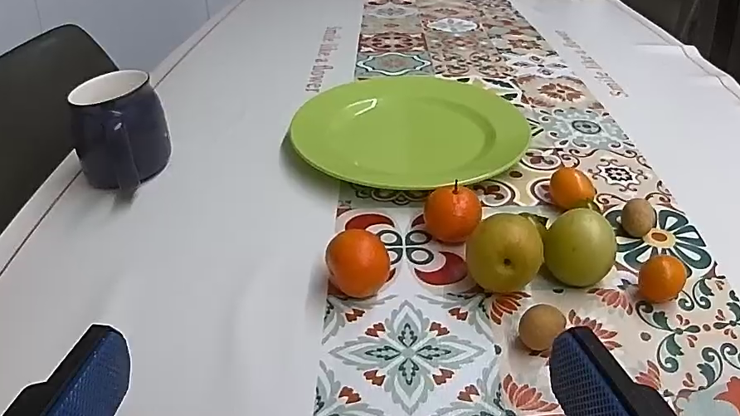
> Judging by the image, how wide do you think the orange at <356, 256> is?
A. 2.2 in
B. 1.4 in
B.
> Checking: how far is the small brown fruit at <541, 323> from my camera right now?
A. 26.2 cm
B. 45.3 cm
A.
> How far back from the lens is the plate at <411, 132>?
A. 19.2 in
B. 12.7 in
A.
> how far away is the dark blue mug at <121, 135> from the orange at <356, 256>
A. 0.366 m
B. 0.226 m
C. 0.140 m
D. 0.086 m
B.
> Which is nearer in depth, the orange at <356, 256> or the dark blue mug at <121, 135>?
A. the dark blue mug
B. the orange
B.
